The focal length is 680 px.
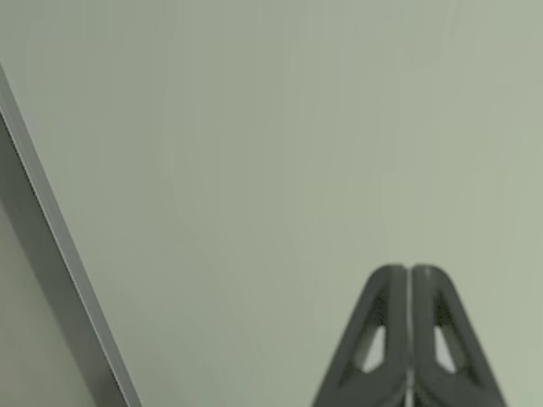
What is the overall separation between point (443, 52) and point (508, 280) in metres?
0.246

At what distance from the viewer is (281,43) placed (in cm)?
59.2

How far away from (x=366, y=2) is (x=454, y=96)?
110 millimetres

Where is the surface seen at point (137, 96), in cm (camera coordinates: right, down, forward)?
(-11.9, -9.9, 65.4)

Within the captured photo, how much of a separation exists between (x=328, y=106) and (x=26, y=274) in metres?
0.423

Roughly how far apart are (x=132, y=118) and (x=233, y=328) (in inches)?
10.26

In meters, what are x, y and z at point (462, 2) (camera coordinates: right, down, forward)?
(0.156, -0.165, 0.533)

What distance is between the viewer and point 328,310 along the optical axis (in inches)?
28.65

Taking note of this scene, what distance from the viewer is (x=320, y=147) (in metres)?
0.633

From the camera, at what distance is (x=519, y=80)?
1.801 feet

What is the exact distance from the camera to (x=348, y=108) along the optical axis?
60.5 cm

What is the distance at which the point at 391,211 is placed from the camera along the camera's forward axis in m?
0.648

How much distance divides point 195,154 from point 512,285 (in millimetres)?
343

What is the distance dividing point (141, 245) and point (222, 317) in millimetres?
119

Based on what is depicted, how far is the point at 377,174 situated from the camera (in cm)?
63.2

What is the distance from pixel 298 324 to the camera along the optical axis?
2.451 feet

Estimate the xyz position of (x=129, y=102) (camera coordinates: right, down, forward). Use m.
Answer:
(-0.128, -0.094, 0.659)

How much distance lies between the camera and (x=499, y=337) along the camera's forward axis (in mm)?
685
